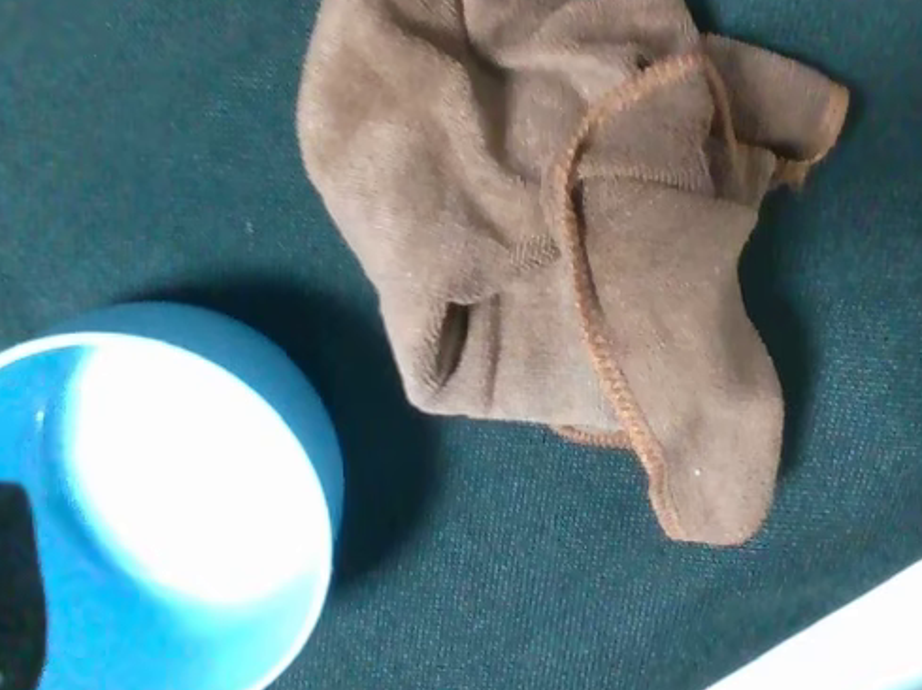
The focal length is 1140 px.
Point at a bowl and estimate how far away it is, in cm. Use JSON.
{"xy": [119, 530], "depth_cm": 36.3}
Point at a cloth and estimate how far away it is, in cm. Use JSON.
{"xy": [564, 170], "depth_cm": 26.8}
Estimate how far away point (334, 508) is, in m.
0.318
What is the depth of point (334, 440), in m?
0.338
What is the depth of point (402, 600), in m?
0.371
